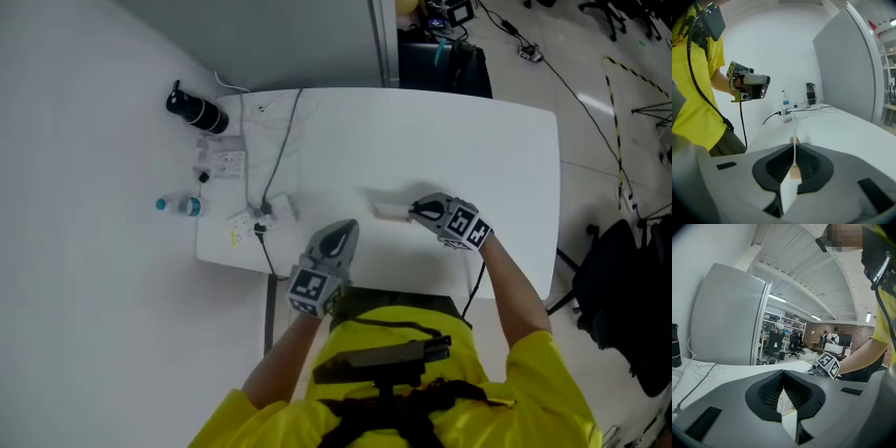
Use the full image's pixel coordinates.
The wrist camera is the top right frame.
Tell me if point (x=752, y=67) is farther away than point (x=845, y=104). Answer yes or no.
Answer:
Yes.
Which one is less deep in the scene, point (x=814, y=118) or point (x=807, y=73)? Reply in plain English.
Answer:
The nearer to the camera, of point (x=814, y=118) and point (x=807, y=73), is point (x=814, y=118).
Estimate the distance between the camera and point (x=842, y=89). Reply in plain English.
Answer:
The camera's distance to point (x=842, y=89) comes out to 37.0 cm.
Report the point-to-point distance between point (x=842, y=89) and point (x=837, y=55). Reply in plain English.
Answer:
Point (x=837, y=55) lies at a distance from point (x=842, y=89) of about 26.2 cm.
